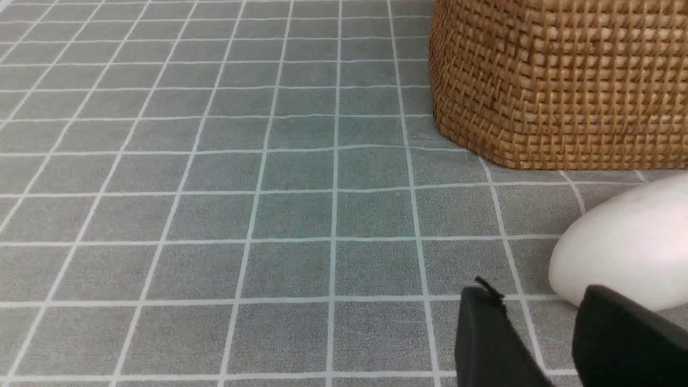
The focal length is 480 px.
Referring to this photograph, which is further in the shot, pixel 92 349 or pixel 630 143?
pixel 630 143

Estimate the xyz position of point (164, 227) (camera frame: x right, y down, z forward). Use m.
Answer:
(-0.103, 0.016, 0.274)

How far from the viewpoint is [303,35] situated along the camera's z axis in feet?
1.429

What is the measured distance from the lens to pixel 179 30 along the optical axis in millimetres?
443

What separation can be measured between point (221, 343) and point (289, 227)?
76mm

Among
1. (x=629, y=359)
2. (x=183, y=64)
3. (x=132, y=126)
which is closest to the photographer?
(x=629, y=359)

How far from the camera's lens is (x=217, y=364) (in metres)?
0.215

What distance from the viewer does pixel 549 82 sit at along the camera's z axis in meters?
0.262

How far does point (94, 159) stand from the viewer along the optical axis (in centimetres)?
31.8

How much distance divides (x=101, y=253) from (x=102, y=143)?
102 millimetres

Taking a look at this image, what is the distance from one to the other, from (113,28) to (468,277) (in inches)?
15.59

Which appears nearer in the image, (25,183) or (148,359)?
(148,359)

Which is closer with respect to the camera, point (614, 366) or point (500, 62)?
point (614, 366)

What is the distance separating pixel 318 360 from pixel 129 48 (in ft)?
1.113

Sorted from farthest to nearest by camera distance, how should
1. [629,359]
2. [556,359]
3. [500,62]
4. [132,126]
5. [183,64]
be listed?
[183,64], [132,126], [500,62], [556,359], [629,359]

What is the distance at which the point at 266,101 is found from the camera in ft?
1.192

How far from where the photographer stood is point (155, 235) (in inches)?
10.63

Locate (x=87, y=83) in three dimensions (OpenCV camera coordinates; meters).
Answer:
(-0.205, -0.092, 0.385)

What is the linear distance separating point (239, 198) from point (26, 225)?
12.0cm

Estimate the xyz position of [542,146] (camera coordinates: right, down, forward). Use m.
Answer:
(0.115, -0.032, 0.289)

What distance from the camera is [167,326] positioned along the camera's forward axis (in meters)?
0.229

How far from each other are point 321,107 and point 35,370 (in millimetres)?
235

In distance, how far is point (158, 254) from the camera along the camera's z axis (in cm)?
26.0
